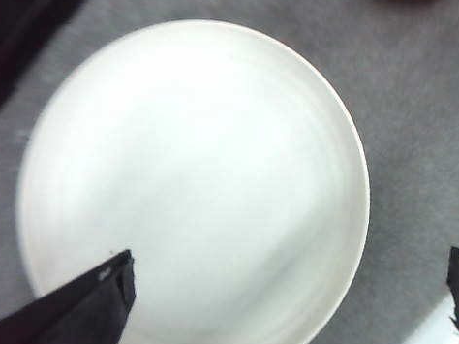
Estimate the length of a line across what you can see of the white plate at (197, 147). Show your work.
Actual span: about 20.2 cm
Edges: (73, 74), (319, 329)
Span in pixels = sqrt((319 - 73)^2 + (329 - 74)^2) = 354 px
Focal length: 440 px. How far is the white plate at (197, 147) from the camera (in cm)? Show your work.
Depth = focal length * actual span / span in pixels = 440 * 20.2 / 354 = 25.1 cm
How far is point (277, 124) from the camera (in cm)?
26.0
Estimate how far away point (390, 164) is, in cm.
25.5
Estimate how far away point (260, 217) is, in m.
0.257
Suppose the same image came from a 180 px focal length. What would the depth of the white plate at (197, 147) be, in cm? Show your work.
Depth = focal length * actual span / span in pixels = 180 * 20.2 / 354 = 10.3 cm
